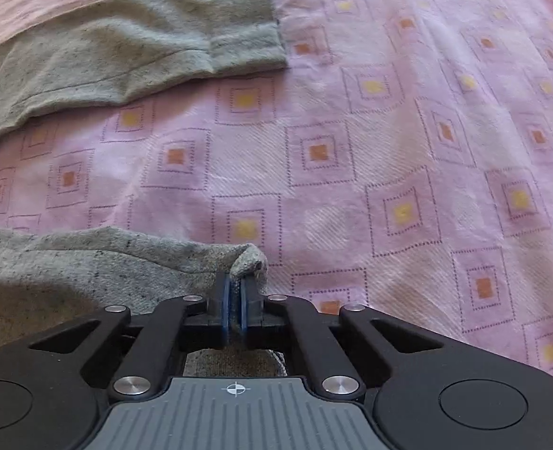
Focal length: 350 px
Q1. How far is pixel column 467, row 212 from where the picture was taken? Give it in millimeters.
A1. 168 millimeters

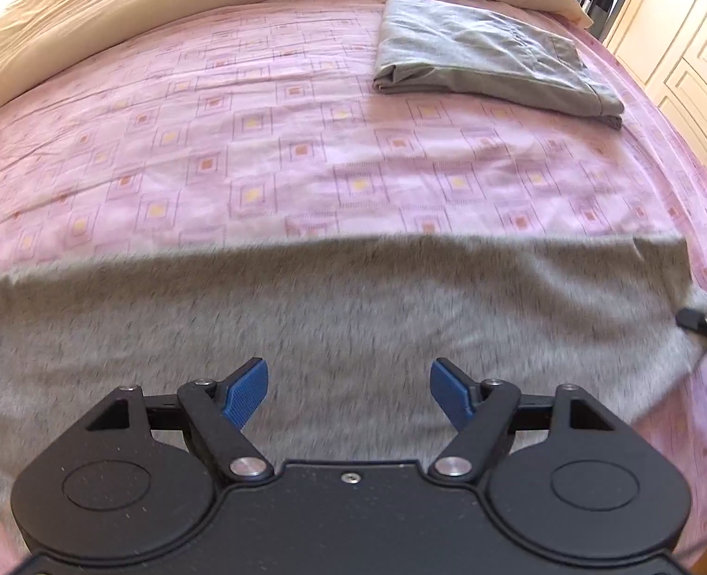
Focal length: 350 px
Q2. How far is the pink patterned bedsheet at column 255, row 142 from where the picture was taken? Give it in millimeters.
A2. 269 millimeters

